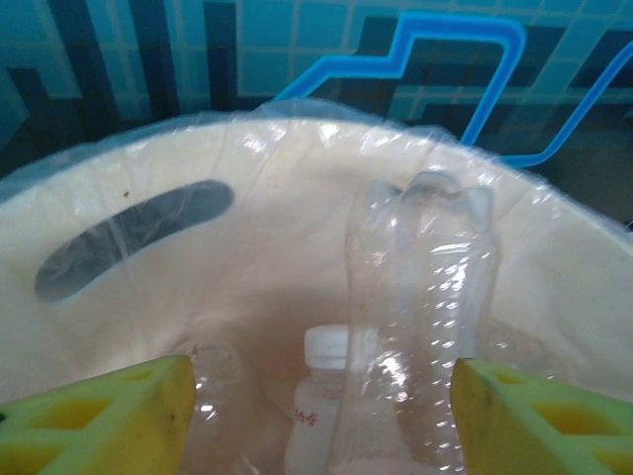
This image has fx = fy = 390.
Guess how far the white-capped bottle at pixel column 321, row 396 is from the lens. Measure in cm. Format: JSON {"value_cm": 18.3}
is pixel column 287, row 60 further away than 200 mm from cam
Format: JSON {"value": true}
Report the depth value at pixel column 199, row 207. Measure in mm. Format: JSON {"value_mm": 167}
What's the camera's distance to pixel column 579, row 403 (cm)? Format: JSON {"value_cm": 6.8}
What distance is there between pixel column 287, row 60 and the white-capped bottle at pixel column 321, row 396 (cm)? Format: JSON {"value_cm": 22.5}
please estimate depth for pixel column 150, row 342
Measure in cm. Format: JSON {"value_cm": 20.3}
